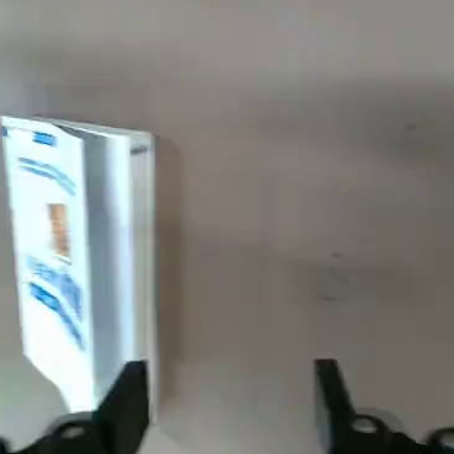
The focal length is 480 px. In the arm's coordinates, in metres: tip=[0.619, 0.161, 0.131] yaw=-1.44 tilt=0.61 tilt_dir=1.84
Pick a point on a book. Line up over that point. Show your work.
Book: at (73, 256)
Spot straight below the gripper: (381, 270)
Offset right in the picture ≈ -0.221 m
Offset up in the picture ≈ -0.018 m, after correcting for the viewing angle (in raw pixels, the point is above the landing spot)
Picture right, in the arm's axes = (cos(yaw), sin(yaw)) = (cos(-1.44), sin(-1.44)) = (0.130, -0.991)
Picture up, in the arm's axes = (-sin(yaw), cos(yaw)) = (0.991, 0.130)
Move = offset right × picture right + offset up × picture up = -0.221 × (0.130, -0.991) + (-0.018) × (0.991, 0.130) = (-0.047, 0.217) m
Goal = tip + move = (0.619, 0.161) + (-0.047, 0.217) = (0.572, 0.378) m
Length of the move = √((-0.047)² + 0.217²) = 0.222 m
Already lined up (within 0.02 m)? 0.222 ≥ 0.02, so no
